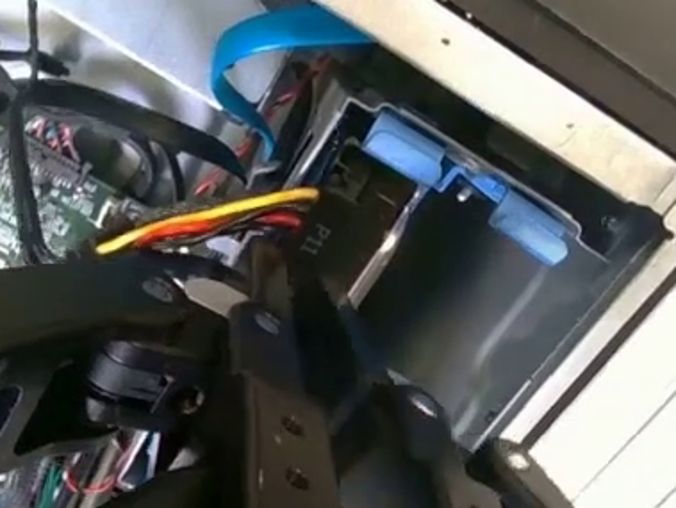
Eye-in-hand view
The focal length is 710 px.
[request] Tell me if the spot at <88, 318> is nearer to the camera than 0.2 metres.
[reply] Yes
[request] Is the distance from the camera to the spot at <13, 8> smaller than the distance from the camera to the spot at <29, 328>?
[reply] No
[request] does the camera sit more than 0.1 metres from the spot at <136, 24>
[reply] Yes
